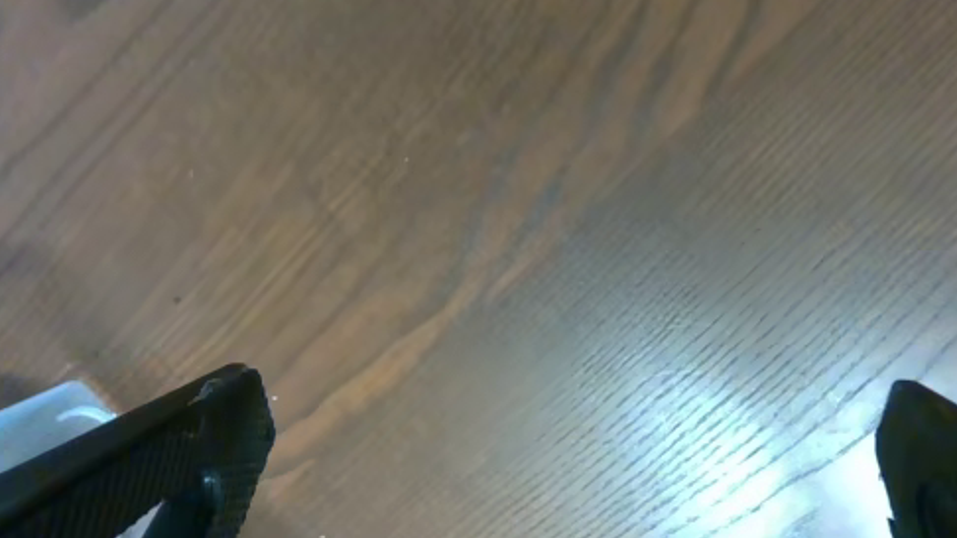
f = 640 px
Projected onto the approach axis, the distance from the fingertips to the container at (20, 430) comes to 19 centimeters.
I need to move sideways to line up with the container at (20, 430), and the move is 30 centimeters left.
